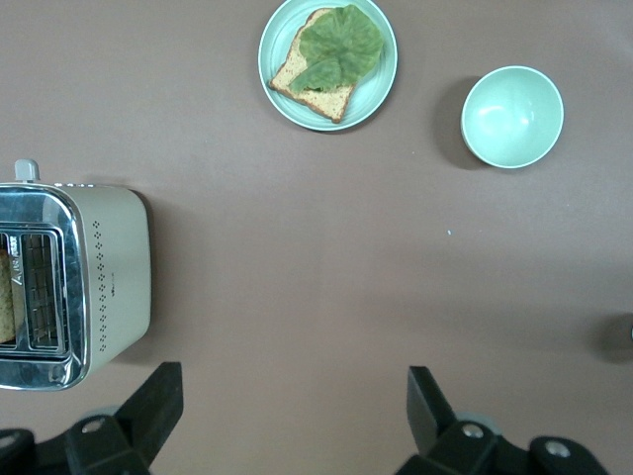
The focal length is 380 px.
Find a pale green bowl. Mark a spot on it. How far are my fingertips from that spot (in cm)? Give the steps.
Where the fingertips would meet: pixel (295, 386), depth ≈ 16.4 cm
Pale green bowl: pixel (512, 108), depth ≈ 55.5 cm
Ahead = object depth - fingertip depth = 55.5 - 16.4 = 39.1 cm
Right of the fingertips ≈ 29.2 cm
Down from the fingertips ≈ -25.7 cm
Straight-line distance = √(ahead² + right² + down²) = √(39.1² + 29.2² + (-25.7)²) = 55.2 cm
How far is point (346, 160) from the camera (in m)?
0.59
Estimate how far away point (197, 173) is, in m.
0.60
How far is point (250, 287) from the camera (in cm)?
61.8
